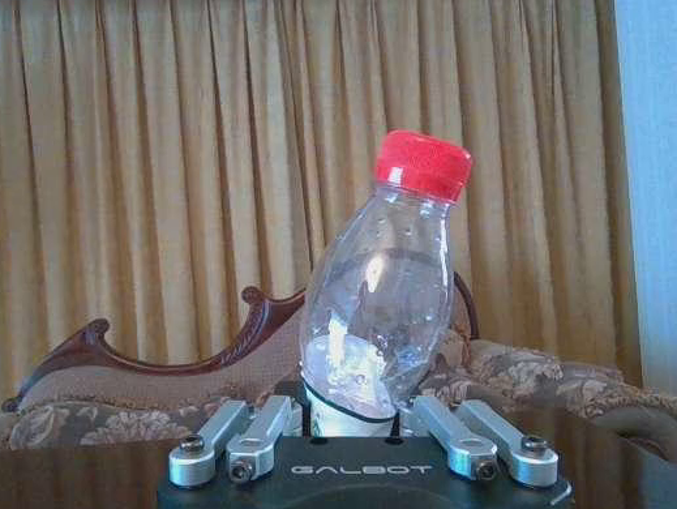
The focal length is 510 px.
### How far back from the lens is the spot at 29,174, in metres?
The estimated depth of the spot at 29,174 from the camera is 2.3 meters.

### If I'm looking through this camera, how far away is the spot at 549,13, in metres?
Seen from the camera, the spot at 549,13 lies at a depth of 2.6 meters.

### So how far away from us is the spot at 631,298 in this picture, in metres?
Seen from the camera, the spot at 631,298 lies at a depth of 2.5 meters.

### Depth of the spot at 191,99 from the viewer, in metres?
The depth of the spot at 191,99 is 2.4 meters.

### Distance of the spot at 148,1 from the lens, in metres?
The estimated depth of the spot at 148,1 from the camera is 2.4 meters.

